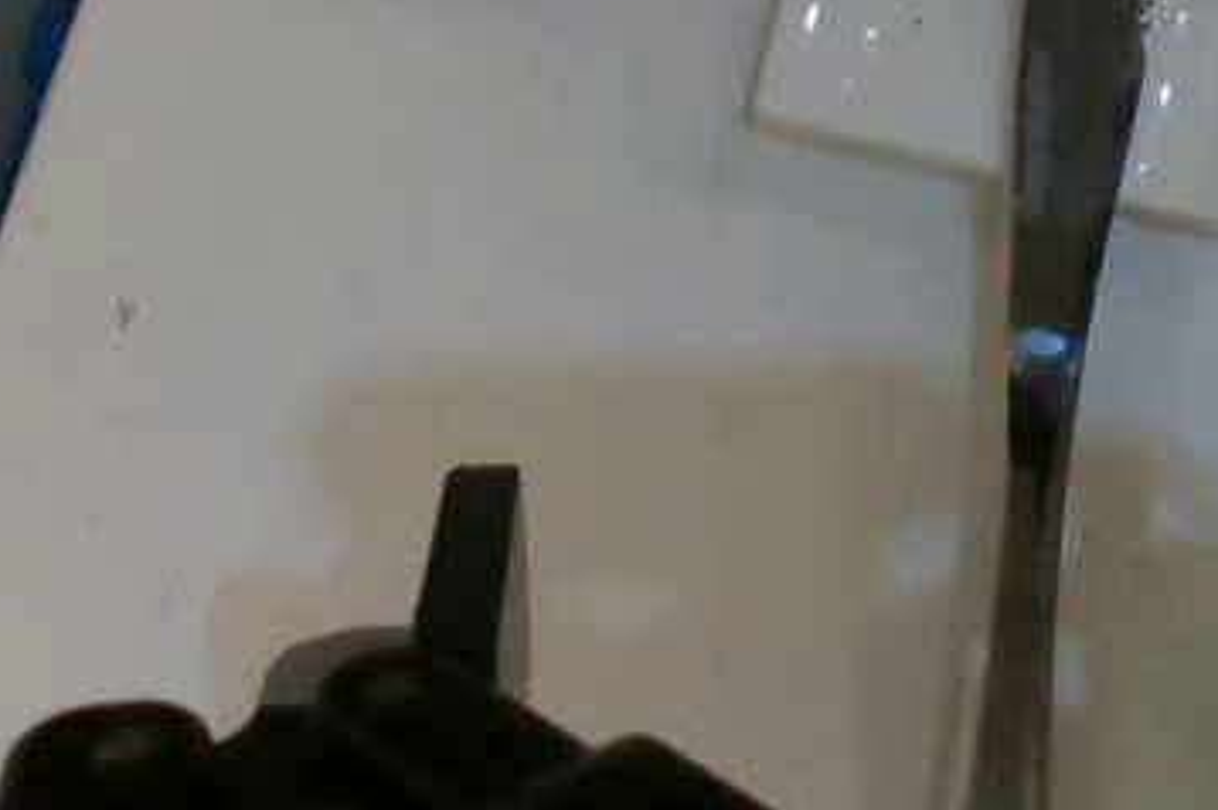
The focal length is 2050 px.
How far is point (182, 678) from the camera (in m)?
0.330
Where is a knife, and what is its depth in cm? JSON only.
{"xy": [1076, 131], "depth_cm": 28.7}
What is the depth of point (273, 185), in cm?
33.3
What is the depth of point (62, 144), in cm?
34.3
